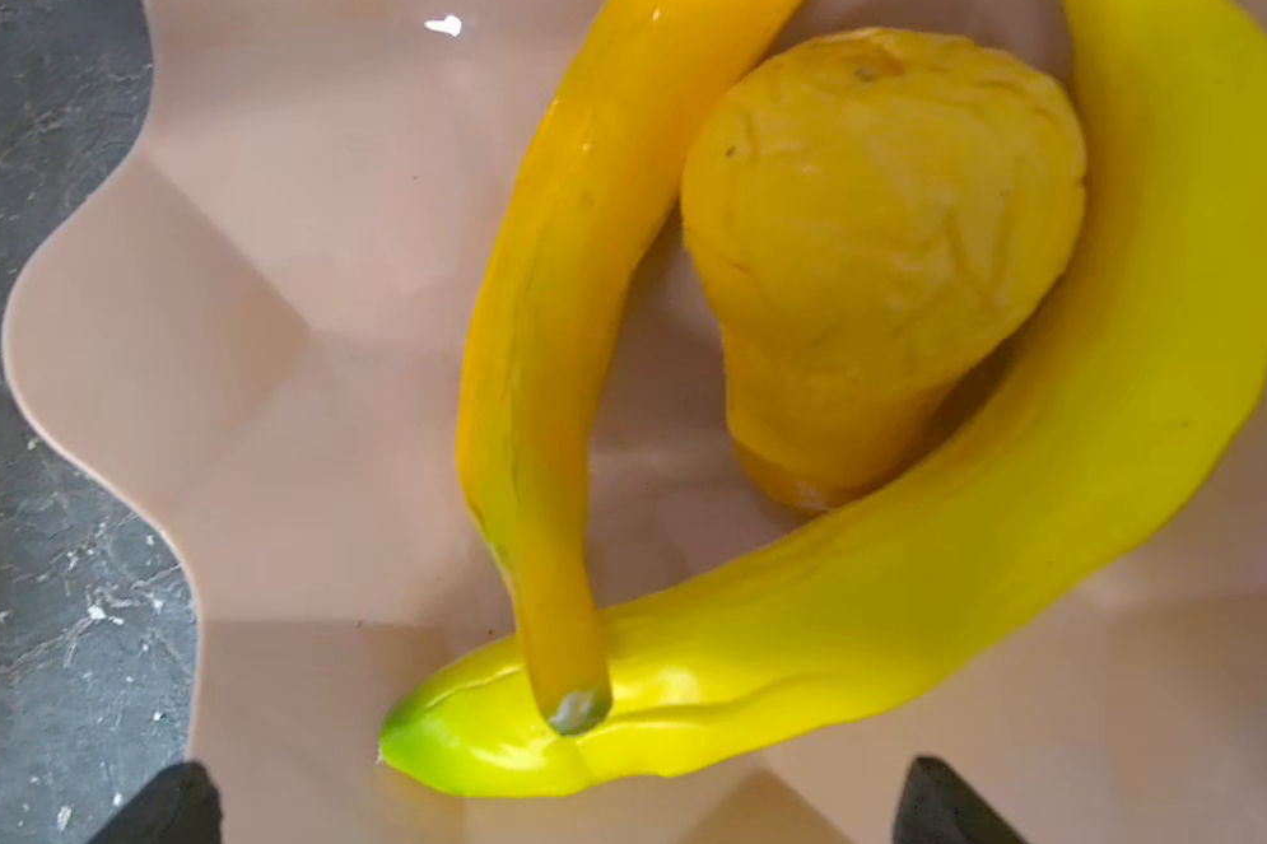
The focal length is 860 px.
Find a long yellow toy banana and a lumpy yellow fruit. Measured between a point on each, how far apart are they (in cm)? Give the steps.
Long yellow toy banana: at (835, 620), depth ~ 13.8 cm
Lumpy yellow fruit: at (886, 164), depth ~ 12.7 cm
Gap in the image plane ~ 6.7 cm
Depth gap = 13.8 - 12.7 = 1.1 cm
Total distance = sqrt(gap in the image plane**2 + depth gap**2) = sqrt(6.7**2 + 1.1**2) = 6.8 cm
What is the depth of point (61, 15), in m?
0.248
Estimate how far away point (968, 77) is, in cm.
13.5
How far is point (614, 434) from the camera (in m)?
0.196
